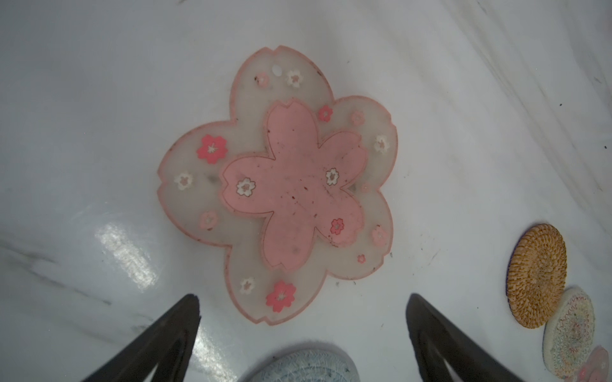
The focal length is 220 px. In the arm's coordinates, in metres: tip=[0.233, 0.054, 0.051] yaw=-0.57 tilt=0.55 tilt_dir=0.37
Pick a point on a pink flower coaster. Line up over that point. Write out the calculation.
Pink flower coaster: pixel (273, 178)
Spot straight below the gripper: (277, 269)
Offset right in the picture: about -0.002 m
Offset up in the picture: about 0.053 m
Picture right, in the arm's axes = (cos(yaw), sin(yaw)) = (cos(-0.57), sin(-0.57)) = (0.842, -0.540)
Picture up, in the arm's axes = (-sin(yaw), cos(yaw)) = (0.540, 0.842)
Move = offset right * picture right + offset up * picture up = -0.002 * (0.842, -0.540) + 0.053 * (0.540, 0.842) = (0.027, 0.046) m
Target = tip + move = (0.233, 0.054) + (0.027, 0.046) = (0.260, 0.100) m
Distance to move = sqrt(0.027^2 + 0.046^2) = 0.053 m
Lined up already (within 0.02 m)? 0.053 >= 0.02, so no
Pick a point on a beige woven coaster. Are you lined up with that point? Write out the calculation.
Beige woven coaster: pixel (538, 261)
Spot straight below the gripper: (277, 269)
Offset right in the picture: about 0.288 m
Offset up in the picture: about -0.033 m, ignoring height (the point only appears above the landing spot because of the viewpoint)
Picture right, in the arm's axes = (cos(yaw), sin(yaw)) = (cos(-0.57), sin(-0.57)) = (0.842, -0.540)
Picture up, in the arm's axes = (-sin(yaw), cos(yaw)) = (0.540, 0.842)
Move = offset right * picture right + offset up * picture up = 0.288 * (0.842, -0.540) + (-0.033) * (0.540, 0.842) = (0.225, -0.183) m
Target = tip + move = (0.233, 0.054) + (0.225, -0.183) = (0.458, -0.129) m
Distance to move = sqrt(0.225^2 + (-0.183)^2) = 0.290 m
Lined up (within 0.02 m)? 0.290 >= 0.02, so no
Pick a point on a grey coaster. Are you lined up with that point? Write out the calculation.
Grey coaster: pixel (304, 365)
Spot straight below the gripper: (277, 269)
Offset right in the picture: about 0.017 m
Offset up in the picture: about -0.062 m
Picture right, in the arm's axes = (cos(yaw), sin(yaw)) = (cos(-0.57), sin(-0.57)) = (0.842, -0.540)
Picture up, in the arm's axes = (-sin(yaw), cos(yaw)) = (0.540, 0.842)
Move = offset right * picture right + offset up * picture up = 0.017 * (0.842, -0.540) + (-0.062) * (0.540, 0.842) = (-0.019, -0.061) m
Target = tip + move = (0.233, 0.054) + (-0.019, -0.061) = (0.214, -0.007) m
Distance to move = sqrt((-0.019)^2 + (-0.061)^2) = 0.064 m
Lined up (within 0.02 m)? 0.064 >= 0.02, so no
